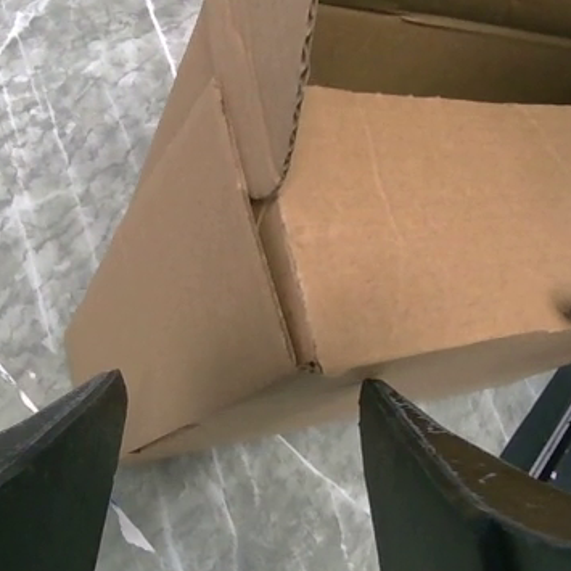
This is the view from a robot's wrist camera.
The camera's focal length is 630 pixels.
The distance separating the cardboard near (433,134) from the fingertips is 0.073 metres.
